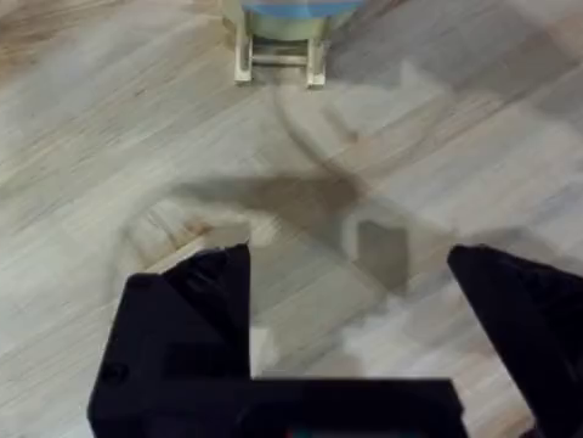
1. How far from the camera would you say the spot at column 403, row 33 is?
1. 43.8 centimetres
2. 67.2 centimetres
1
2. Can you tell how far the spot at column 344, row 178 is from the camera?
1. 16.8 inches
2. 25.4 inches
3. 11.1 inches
1
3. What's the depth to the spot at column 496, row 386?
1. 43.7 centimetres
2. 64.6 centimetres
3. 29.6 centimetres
1
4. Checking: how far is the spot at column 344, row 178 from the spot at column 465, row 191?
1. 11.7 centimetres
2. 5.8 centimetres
1
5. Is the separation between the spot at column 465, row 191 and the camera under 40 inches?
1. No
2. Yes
2
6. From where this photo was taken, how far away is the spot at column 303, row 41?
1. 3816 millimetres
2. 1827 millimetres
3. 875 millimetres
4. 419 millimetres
4
